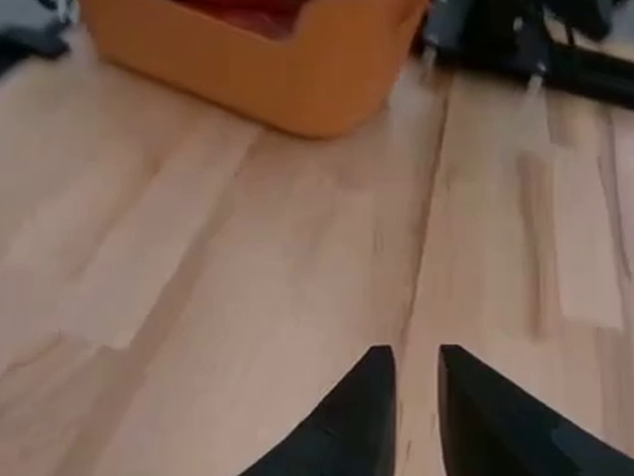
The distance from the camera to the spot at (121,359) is 11.4 in.
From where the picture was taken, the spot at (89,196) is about 14.6 in away.
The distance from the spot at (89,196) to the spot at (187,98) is 5.2 in.
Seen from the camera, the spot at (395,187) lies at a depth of 16.4 in.
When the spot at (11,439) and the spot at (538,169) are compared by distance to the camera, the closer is the spot at (11,439).
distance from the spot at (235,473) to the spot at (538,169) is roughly 13.2 in
